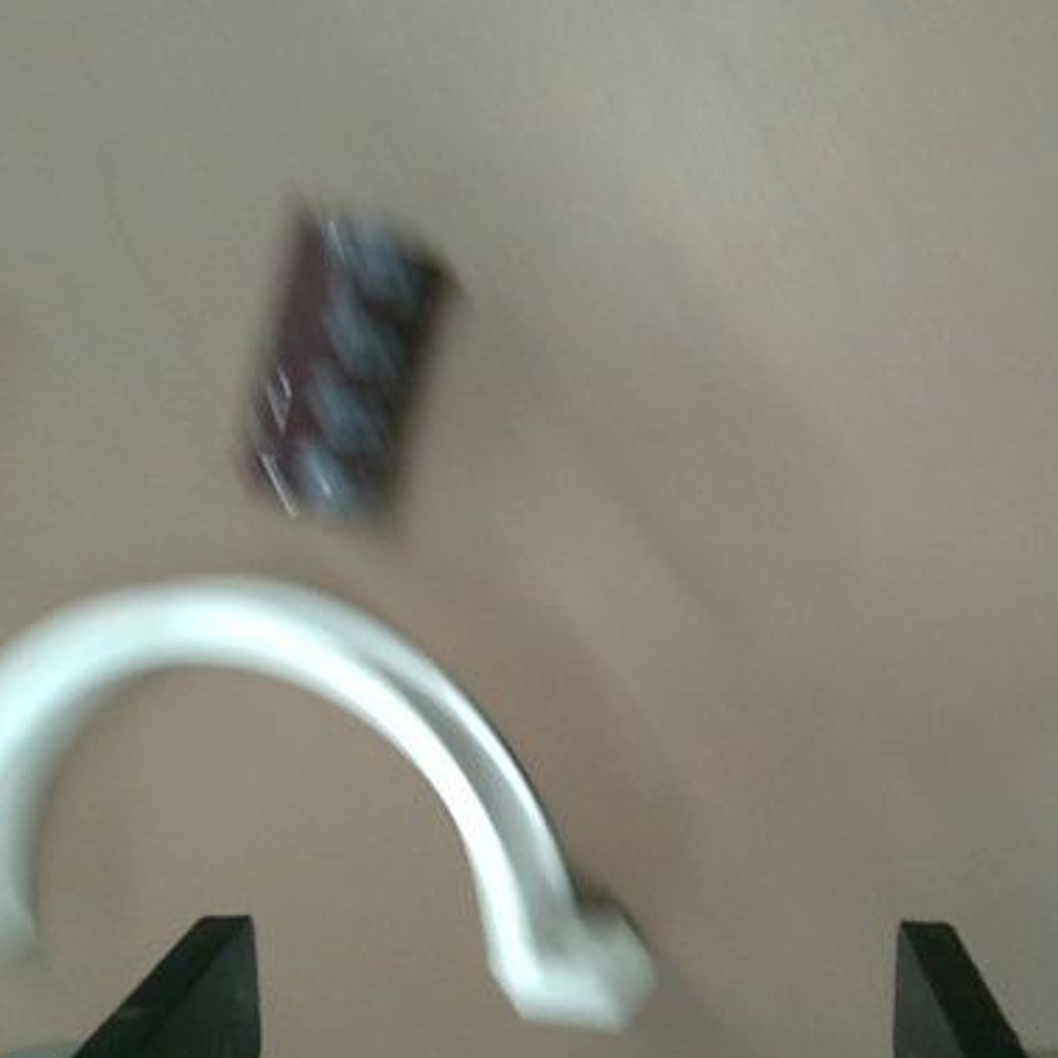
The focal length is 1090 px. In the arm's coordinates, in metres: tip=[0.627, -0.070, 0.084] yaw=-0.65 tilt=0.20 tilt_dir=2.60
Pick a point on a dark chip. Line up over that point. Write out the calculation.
Dark chip: pixel (337, 370)
Spot straight below the gripper: (676, 795)
Gap right in the image: about -0.065 m
Gap up in the image: about 0.097 m
Image right, in the arm's axes = (cos(yaw), sin(yaw)) = (cos(-0.65), sin(-0.65)) = (0.796, -0.605)
Image up, in the arm's axes = (-sin(yaw), cos(yaw)) = (0.605, 0.796)
Move = gap right * image right + gap up * image up = -0.065 * (0.796, -0.605) + 0.097 * (0.605, 0.796) = (0.007, 0.117) m
New position = tip + move = (0.627, -0.070) + (0.007, 0.117) = (0.634, 0.047) m
Length of the move = sqrt(0.007^2 + 0.117^2) = 0.117 m
Already lined up (within 0.02 m)? 0.117 >= 0.02, so no
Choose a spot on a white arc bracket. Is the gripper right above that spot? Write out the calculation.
White arc bracket: pixel (222, 625)
Spot straight below the gripper: (676, 795)
Gap right in the image: about -0.106 m
Gap up in the image: about 0.041 m
Image right, in the arm's axes = (cos(yaw), sin(yaw)) = (cos(-0.65), sin(-0.65)) = (0.796, -0.605)
Image up, in the arm's axes = (-sin(yaw), cos(yaw)) = (0.605, 0.796)
Move = gap right * image right + gap up * image up = -0.106 * (0.796, -0.605) + 0.041 * (0.605, 0.796) = (-0.060, 0.097) m
New position = tip + move = (0.627, -0.070) + (-0.060, 0.097) = (0.567, 0.027) m
Length of the move = sqrt((-0.060)^2 + 0.097^2) = 0.114 m
Lined up (within 0.02 m)? 0.114 >= 0.02, so no
